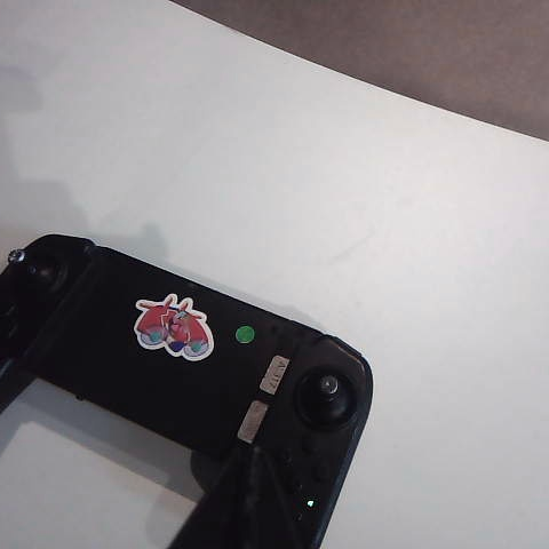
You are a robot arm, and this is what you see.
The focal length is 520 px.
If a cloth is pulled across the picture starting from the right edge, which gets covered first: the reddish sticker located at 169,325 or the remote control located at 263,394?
the remote control

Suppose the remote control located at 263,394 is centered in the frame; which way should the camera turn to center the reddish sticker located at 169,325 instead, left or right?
left

